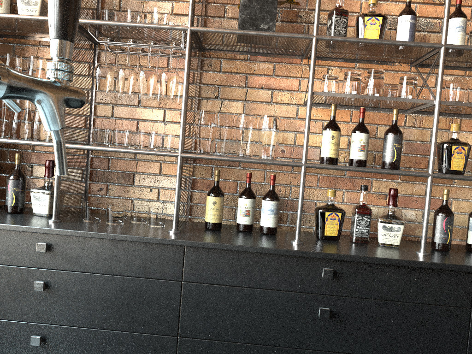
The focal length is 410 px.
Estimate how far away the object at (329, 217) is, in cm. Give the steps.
Opposite edges: (329, 188), (329, 240)
True size ≈ 25.4 cm
Size in pixels = 240 - 188 = 52 px
Depth = focal length × true size / size in pixels = 410 × 25.4 / 52 = 200.3 cm
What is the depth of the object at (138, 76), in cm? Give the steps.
Opposite edges: (139, 52), (140, 94)
True size ≈ 21.5 cm
Size in pixels = √((140 - 139)² + (94 - 52)²) = 42 px
Depth = focal length × true size / size in pixels = 410 × 21.5 / 42 = 209.9 cm
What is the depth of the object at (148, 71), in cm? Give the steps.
Opposite edges: (149, 44), (149, 96)
True size ≈ 24.7 cm
Size in pixels = 96 - 44 = 52 px
Depth = focal length × true size / size in pixels = 410 × 24.7 / 52 = 194.8 cm
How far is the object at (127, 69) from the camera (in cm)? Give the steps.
Opposite edges: (131, 42), (129, 95)
True size ≈ 24.9 cm
Size in pixels = √((131 - 129)² + (95 - 42)²) = 53 px
Depth = focal length × true size / size in pixels = 410 × 24.9 / 53 = 192.6 cm
